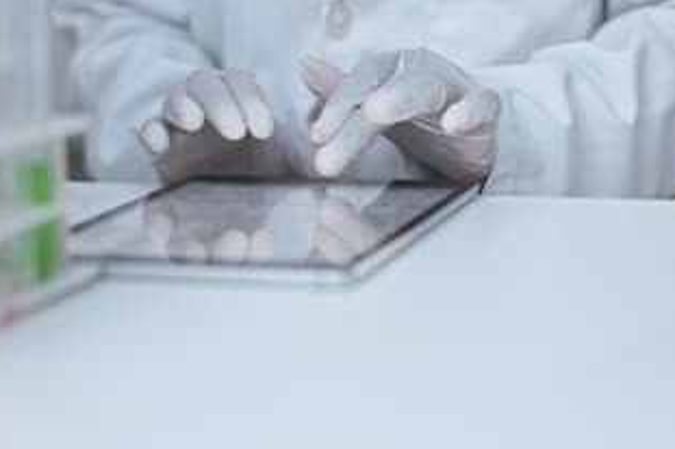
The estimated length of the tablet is 0.8ft.
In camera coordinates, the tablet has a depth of 4.1ft.
